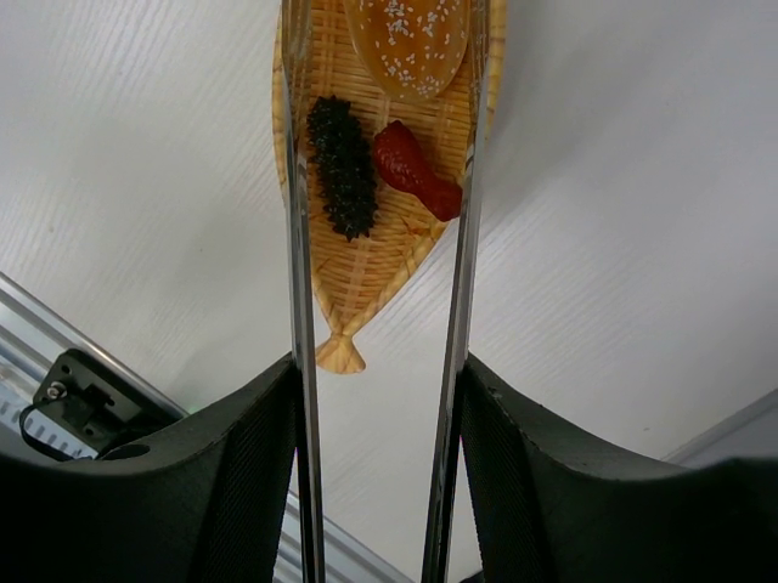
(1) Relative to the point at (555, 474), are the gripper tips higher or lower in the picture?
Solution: Higher
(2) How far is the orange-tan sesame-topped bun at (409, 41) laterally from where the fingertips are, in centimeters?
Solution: Right: 1.2 cm
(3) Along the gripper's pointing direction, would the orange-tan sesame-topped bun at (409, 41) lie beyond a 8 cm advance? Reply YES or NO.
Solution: YES
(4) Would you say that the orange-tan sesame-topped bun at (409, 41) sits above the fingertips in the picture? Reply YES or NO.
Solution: YES
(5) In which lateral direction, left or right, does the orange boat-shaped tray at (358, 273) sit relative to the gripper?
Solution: Left
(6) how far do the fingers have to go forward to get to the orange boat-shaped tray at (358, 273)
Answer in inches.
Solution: 3.9 in
